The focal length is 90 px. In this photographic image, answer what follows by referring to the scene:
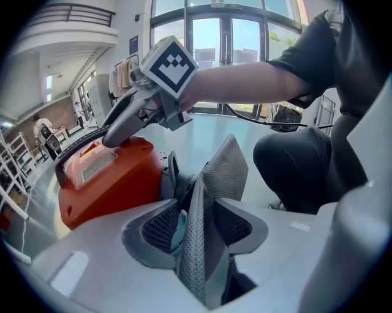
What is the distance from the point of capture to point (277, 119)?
4.384ft

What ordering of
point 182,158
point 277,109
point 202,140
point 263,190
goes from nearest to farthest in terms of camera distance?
point 263,190 < point 182,158 < point 202,140 < point 277,109

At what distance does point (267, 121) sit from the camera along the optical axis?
1.614 m

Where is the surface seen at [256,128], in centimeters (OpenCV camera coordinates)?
(106.2, -45.4, 143.7)

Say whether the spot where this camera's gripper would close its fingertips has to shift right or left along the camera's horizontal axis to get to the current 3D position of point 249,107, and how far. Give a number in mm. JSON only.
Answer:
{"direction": "right", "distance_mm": 1215}

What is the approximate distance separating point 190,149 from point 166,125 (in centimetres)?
71.8

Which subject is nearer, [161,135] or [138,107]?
[138,107]

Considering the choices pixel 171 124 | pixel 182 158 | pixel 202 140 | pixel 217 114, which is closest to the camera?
pixel 171 124

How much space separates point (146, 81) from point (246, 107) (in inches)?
90.43

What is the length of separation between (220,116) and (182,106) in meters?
1.939

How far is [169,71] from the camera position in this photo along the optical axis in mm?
104

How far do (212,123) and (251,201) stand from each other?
1.345m

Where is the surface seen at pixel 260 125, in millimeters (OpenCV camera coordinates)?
(1309, -579, 1596)

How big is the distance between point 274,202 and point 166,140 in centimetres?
113.8

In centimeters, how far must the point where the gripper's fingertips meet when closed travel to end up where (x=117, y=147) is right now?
17.6

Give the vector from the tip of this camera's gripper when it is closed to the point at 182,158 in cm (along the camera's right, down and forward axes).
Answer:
(-12.7, -2.0, 69.9)

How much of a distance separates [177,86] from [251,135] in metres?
1.370

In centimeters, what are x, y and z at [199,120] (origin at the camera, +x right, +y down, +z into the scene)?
(8.2, -65.9, 171.2)

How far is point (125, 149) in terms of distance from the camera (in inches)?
5.44

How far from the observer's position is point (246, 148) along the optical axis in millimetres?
935

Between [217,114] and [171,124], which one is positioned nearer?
[171,124]

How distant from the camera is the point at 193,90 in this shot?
16.9 cm

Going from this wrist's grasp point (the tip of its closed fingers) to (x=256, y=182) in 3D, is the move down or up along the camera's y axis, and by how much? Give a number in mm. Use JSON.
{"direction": "down", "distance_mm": 149}

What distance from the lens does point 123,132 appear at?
0.446 feet

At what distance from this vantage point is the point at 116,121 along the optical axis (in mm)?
124

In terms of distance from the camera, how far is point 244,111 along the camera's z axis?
1.860 meters

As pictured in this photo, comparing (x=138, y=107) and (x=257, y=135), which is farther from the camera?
(x=257, y=135)
